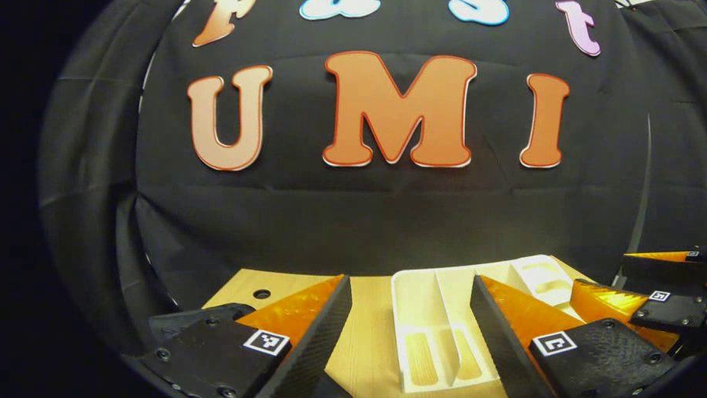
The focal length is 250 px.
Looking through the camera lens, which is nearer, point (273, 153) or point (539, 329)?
point (539, 329)

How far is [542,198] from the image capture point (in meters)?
0.606

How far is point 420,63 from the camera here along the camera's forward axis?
0.527 meters

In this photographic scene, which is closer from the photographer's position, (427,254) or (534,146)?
(534,146)

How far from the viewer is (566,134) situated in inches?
20.11

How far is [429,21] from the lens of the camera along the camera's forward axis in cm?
48.3

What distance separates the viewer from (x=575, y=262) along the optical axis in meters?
0.642

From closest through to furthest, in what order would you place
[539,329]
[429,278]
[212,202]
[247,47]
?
1. [539,329]
2. [429,278]
3. [247,47]
4. [212,202]

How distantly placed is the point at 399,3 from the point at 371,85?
31.0cm

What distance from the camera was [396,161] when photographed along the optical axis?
62.8 cm

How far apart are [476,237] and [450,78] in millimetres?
532

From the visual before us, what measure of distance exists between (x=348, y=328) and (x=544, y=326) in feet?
1.916

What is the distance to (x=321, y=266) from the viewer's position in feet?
2.642

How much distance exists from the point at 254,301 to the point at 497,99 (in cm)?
97.7

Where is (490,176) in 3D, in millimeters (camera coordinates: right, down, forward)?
(375, -68, 609)

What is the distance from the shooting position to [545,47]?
430 mm

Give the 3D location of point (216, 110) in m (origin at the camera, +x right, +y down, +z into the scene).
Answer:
(-0.458, -0.301, 0.671)

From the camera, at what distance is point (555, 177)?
571 millimetres

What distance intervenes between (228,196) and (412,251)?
627mm

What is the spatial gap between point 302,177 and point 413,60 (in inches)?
18.26

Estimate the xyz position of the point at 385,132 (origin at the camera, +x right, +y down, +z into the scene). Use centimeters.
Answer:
(7.7, -19.0, 59.8)

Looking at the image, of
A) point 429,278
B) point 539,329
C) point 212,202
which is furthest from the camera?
point 212,202

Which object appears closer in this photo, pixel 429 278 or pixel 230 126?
pixel 429 278
